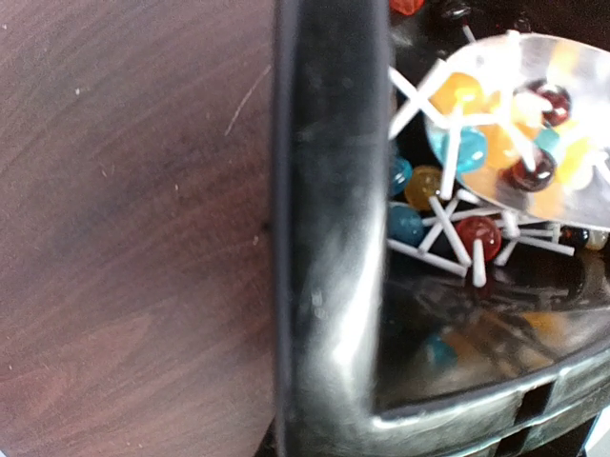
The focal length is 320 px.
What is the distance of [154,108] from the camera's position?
0.148 meters

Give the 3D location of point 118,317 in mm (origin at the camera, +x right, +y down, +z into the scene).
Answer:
(-112, 46, 158)

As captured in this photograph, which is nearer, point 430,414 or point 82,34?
point 430,414

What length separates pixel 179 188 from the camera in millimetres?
155

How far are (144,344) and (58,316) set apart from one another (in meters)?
0.063

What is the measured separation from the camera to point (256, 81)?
0.154 meters

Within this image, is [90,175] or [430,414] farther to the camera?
[90,175]

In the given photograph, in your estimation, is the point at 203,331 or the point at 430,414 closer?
the point at 430,414

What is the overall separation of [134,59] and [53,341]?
18.1 cm

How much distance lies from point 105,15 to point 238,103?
0.112 meters

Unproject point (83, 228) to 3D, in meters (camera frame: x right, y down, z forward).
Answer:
(-0.130, -0.006, 0.150)

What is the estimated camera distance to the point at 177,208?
6.16 inches

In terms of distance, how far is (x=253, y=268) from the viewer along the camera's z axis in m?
0.165

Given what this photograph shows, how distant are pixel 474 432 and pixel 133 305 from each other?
6.81 inches

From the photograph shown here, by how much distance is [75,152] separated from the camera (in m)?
0.144

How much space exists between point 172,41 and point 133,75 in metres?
0.029

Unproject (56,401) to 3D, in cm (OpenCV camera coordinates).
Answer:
(-18.2, 11.6, 15.7)

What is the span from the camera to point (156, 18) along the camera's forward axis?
141 mm

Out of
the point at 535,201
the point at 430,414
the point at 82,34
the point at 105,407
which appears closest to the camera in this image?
the point at 430,414

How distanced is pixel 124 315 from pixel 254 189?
0.104 m

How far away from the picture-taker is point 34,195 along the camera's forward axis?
0.143m

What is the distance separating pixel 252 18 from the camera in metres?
0.149

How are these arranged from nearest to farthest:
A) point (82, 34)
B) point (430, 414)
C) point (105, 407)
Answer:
1. point (430, 414)
2. point (82, 34)
3. point (105, 407)
